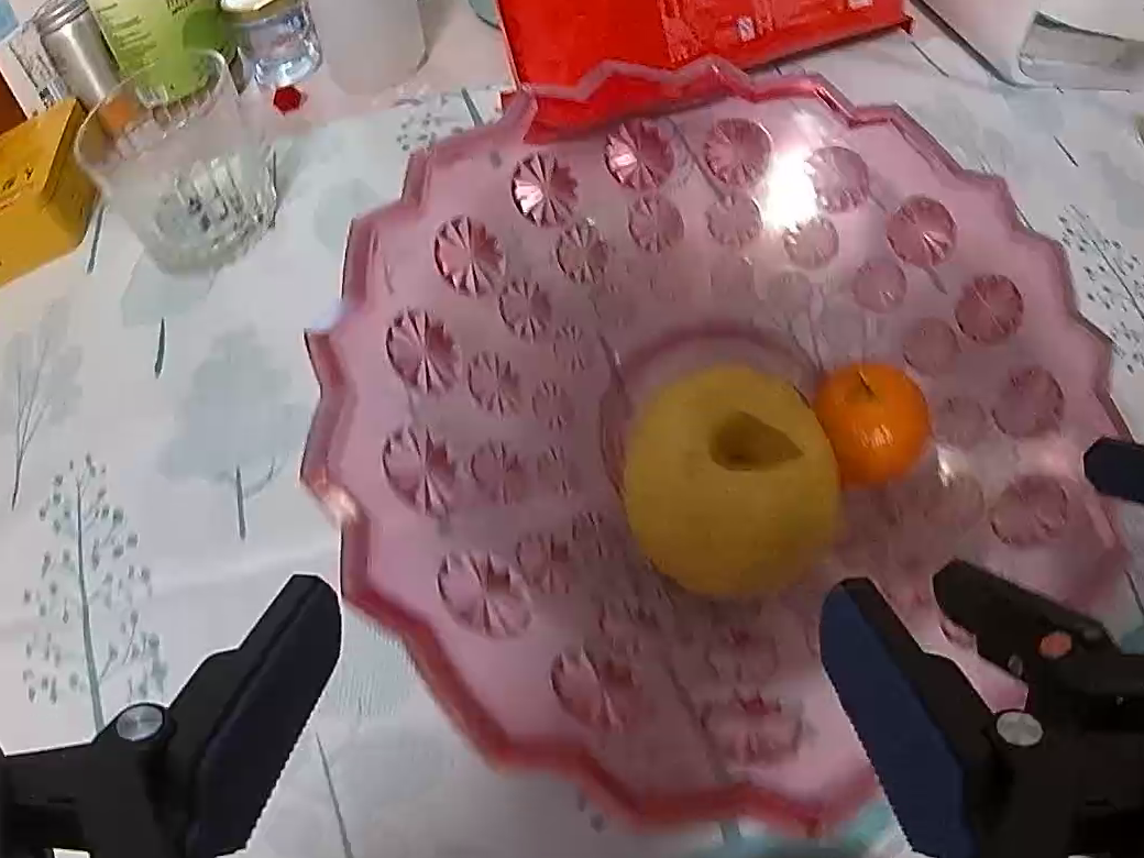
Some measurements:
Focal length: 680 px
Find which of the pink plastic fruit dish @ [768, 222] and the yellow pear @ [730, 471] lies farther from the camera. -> the pink plastic fruit dish
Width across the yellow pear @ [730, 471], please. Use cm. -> 6.4 cm
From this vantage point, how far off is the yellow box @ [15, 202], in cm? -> 27.3 cm
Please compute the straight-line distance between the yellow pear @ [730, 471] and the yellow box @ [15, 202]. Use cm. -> 39.2 cm
